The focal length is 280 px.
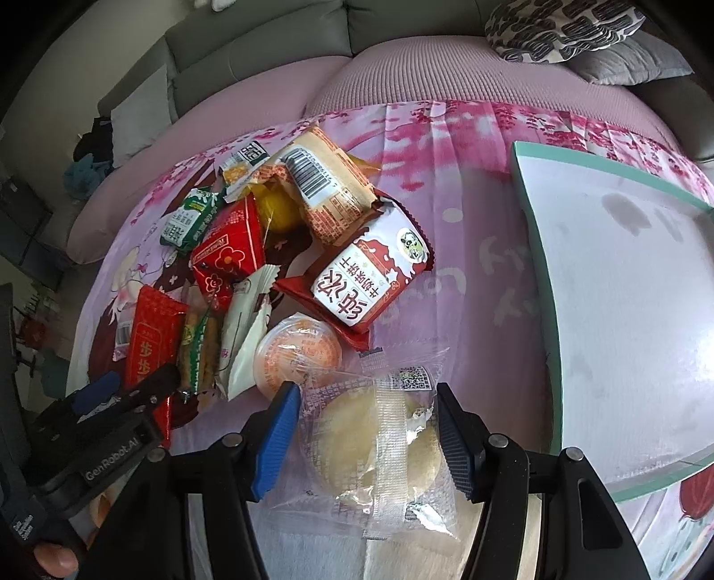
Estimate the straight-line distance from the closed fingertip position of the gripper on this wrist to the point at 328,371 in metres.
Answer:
0.020

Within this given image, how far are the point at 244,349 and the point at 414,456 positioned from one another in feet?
0.280

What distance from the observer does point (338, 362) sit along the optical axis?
141 mm

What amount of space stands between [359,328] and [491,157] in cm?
18.6

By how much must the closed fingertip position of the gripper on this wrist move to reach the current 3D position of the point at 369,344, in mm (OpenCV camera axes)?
(3, -21, 21)

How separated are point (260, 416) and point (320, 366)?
0.169 ft

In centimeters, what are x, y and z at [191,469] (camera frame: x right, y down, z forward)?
(-5.0, 4.6, 6.0)

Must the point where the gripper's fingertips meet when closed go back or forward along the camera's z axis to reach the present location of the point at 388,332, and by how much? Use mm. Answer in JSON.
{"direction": "forward", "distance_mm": 21}

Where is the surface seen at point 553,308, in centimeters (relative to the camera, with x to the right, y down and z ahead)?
(8.8, -0.3, 10.5)

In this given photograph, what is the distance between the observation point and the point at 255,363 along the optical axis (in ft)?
0.395

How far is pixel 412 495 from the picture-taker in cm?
8.5

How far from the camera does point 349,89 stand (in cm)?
32.9

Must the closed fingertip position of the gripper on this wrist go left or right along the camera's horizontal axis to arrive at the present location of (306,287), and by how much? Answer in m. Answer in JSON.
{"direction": "left", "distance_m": 0.029}

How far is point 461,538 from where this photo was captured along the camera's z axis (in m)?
0.096

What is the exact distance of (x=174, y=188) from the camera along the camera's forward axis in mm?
308

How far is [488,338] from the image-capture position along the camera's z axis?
13.5 cm

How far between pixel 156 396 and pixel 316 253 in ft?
0.463

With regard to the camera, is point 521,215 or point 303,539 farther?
point 521,215

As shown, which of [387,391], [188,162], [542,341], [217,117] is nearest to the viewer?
[387,391]

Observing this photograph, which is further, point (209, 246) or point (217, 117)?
point (217, 117)

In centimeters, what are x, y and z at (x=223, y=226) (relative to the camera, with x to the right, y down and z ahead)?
(-9.2, -5.8, 15.9)

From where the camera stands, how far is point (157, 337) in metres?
0.158

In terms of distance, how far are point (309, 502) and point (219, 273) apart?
0.475 feet

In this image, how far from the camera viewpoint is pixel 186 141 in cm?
45.8

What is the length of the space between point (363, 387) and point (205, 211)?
231 mm

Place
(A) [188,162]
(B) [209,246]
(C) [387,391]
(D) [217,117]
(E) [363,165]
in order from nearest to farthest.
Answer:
(C) [387,391] < (B) [209,246] < (E) [363,165] < (A) [188,162] < (D) [217,117]

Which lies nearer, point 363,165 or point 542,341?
point 542,341
